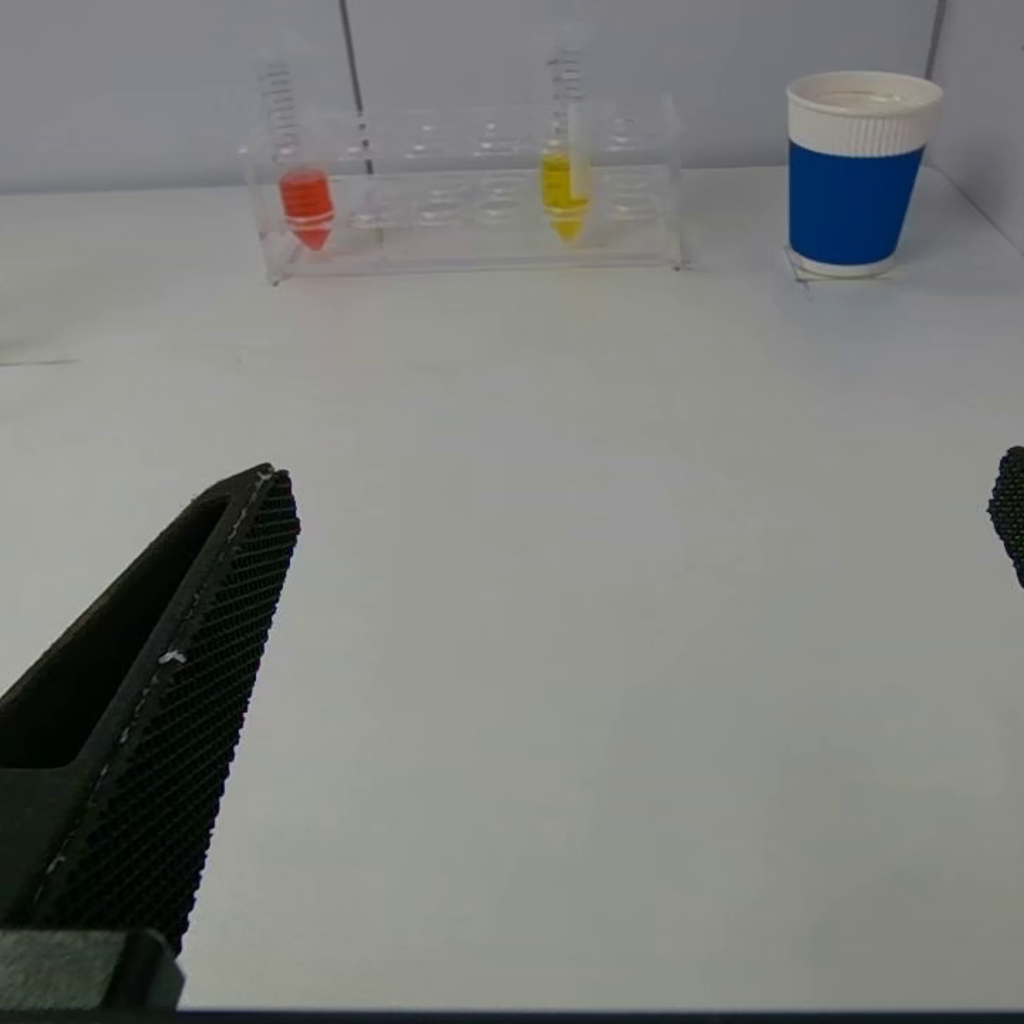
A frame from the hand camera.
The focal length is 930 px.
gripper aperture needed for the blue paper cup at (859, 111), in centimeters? 6
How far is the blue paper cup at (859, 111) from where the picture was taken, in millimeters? 445
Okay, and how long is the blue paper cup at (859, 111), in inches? 4
